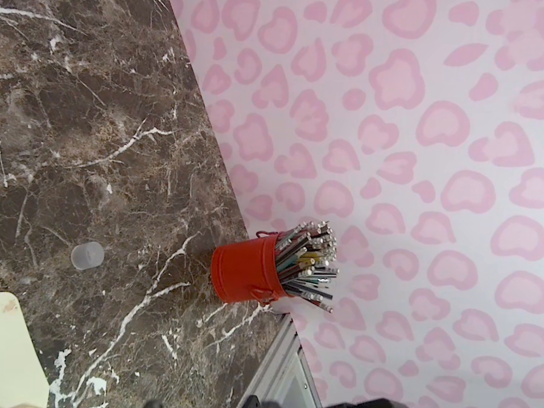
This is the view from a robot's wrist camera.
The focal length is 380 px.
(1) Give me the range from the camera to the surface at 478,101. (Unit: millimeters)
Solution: 626
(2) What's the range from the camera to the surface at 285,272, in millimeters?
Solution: 547
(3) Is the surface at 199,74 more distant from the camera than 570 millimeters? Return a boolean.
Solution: true
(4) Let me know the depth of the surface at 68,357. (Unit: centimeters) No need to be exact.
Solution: 35
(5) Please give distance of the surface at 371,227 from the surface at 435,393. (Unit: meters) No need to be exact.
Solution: 0.32
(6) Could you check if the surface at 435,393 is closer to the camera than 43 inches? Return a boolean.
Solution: true
